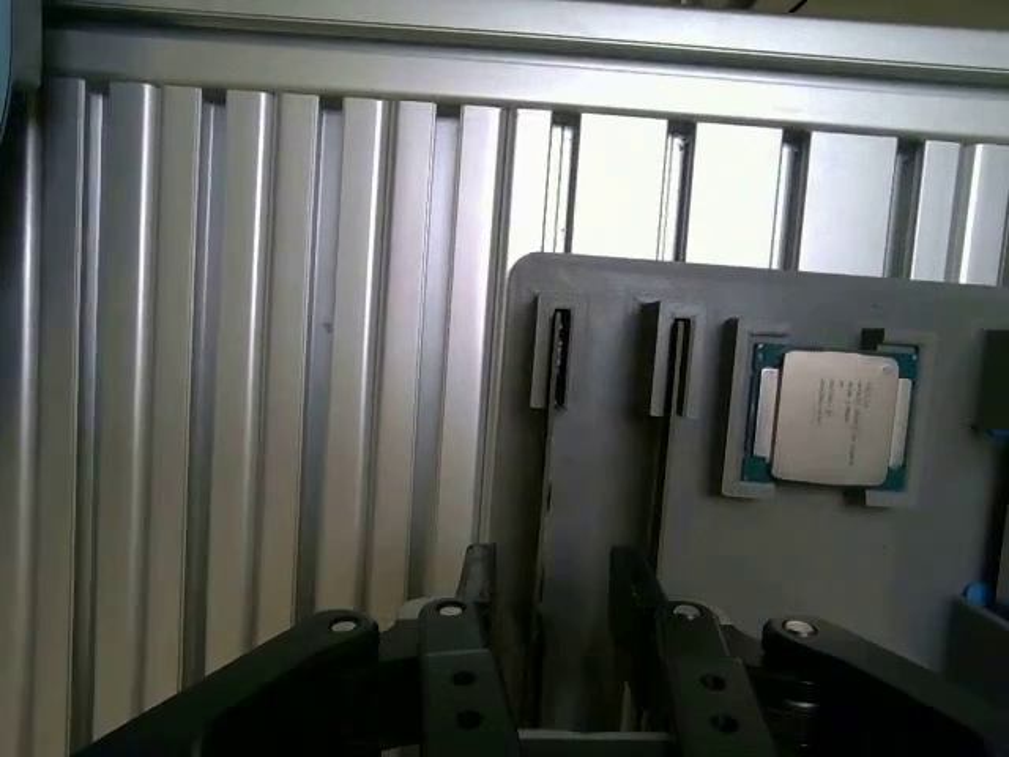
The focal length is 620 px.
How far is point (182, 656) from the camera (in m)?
0.22
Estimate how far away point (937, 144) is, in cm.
21.2
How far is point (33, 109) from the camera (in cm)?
21.0
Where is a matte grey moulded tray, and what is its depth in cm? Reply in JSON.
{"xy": [607, 302], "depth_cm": 20.8}
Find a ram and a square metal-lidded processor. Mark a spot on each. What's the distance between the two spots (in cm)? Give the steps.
Ram: at (544, 505), depth ≈ 20.8 cm
Square metal-lidded processor: at (830, 415), depth ≈ 19.5 cm
Difference across the image ≈ 9.5 cm
Depth difference = 20.8 − 19.5 = 1.3 cm
Straight-line distance = √(difference across the image² + depth difference²) = √(9.5² + 1.3²) = 9.6 cm
